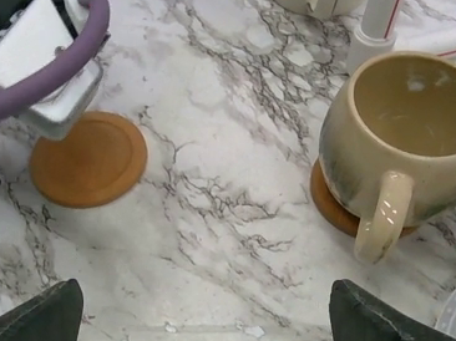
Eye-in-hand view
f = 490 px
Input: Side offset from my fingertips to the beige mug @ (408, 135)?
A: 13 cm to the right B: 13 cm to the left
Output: A
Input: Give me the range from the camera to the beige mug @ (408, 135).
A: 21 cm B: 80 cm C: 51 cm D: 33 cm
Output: D
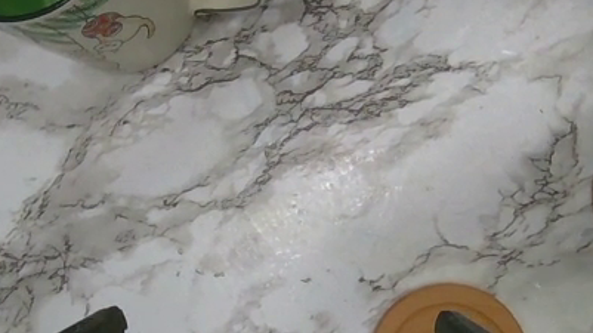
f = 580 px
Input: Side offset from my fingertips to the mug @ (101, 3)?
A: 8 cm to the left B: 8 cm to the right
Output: A
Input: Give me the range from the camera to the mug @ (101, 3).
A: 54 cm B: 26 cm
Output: B
